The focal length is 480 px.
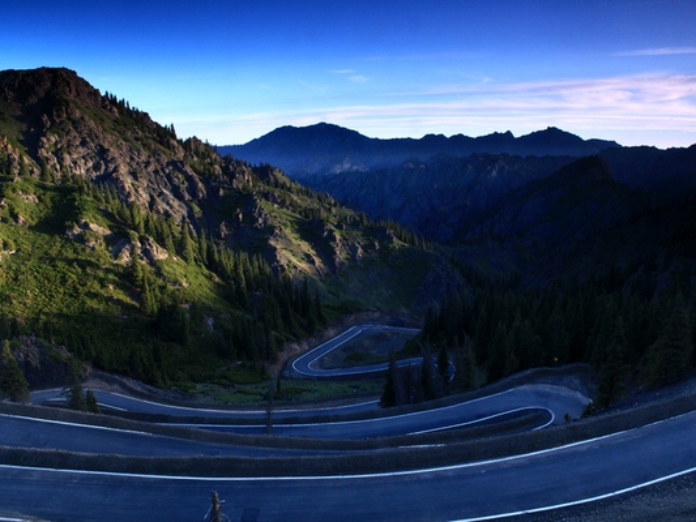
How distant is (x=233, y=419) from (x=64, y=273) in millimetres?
48086

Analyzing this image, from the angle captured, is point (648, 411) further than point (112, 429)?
No

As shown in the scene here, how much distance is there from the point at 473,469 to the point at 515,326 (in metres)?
46.4

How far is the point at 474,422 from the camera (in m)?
41.4

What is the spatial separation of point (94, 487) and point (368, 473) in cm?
1260

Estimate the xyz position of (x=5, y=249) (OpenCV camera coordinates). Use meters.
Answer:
(-53.05, -1.71, 76.54)

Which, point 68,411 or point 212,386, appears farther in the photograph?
point 212,386

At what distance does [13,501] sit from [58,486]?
1.68 meters

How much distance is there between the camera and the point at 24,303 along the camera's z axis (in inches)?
2783

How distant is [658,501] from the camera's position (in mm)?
18679

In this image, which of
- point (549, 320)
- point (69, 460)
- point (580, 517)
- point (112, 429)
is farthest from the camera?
point (549, 320)

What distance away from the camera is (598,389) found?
1649 inches

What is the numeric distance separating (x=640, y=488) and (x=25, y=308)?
76.7 meters

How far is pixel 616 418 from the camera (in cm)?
2564

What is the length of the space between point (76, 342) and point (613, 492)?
222ft

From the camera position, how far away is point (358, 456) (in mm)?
23400

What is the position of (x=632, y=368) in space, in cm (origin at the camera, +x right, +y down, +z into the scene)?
(3200, 1211, 5313)

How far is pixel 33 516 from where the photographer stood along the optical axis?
20.9 m

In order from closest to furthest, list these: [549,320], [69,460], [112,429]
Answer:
[69,460] → [112,429] → [549,320]

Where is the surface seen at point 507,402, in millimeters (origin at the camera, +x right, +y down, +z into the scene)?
(15220, 13526, 45506)

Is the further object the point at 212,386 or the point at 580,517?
the point at 212,386

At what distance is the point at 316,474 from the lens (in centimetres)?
2293

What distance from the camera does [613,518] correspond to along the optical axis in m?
17.6
